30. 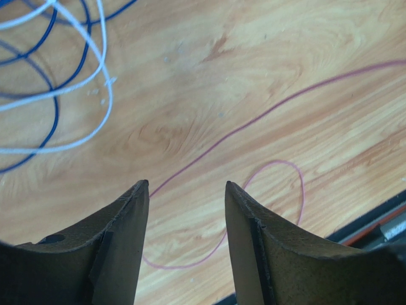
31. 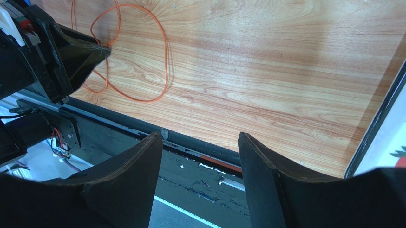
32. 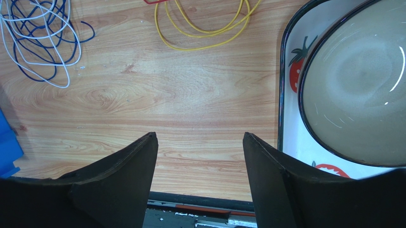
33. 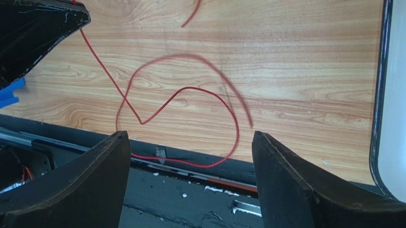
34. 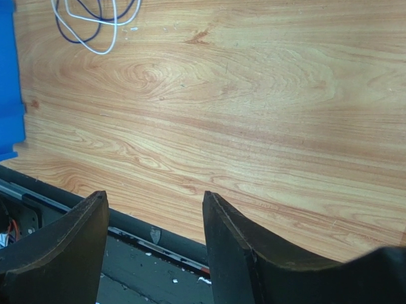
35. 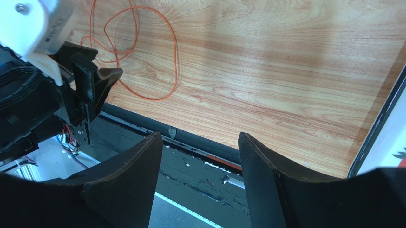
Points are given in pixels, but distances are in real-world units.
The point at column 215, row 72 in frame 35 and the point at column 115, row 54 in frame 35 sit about 16.9 cm from each other.
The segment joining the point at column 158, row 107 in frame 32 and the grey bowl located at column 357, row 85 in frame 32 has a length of 22.5 cm.
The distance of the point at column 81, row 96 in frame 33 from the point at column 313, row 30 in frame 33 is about 30.3 cm.
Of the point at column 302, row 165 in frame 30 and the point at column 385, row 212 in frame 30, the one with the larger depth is the point at column 385, row 212 in frame 30.
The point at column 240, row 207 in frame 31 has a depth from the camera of 29.4 cm.
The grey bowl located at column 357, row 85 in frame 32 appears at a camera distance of 19.3 cm.
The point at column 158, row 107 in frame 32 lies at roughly 27.8 cm from the camera.
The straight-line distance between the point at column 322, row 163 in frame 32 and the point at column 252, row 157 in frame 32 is 16.9 cm.
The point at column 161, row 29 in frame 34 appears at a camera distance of 30.7 cm.
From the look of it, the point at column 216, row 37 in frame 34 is 28.5 cm from the camera.
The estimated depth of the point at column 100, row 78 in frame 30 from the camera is 16.7 cm.
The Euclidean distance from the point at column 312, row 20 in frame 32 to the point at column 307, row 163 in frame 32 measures 16.2 cm.
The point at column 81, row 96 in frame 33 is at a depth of 42.4 cm.
